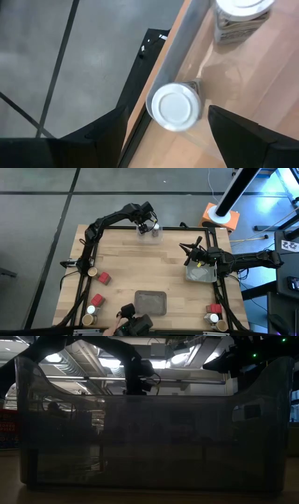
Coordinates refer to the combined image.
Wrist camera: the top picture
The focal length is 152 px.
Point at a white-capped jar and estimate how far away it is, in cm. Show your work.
Position in the image: (175, 107)
Endpoints: (151, 109), (202, 104)
Size in the image = √((202 - 151)² + (109 - 104)²) = 51 px
True size ≈ 4.6 cm
Depth = focal length · true size / size in the image = 152 · 4.6 / 51 = 13.7 cm
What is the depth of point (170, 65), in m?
0.231
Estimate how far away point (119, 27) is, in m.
1.193
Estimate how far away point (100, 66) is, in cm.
128.5
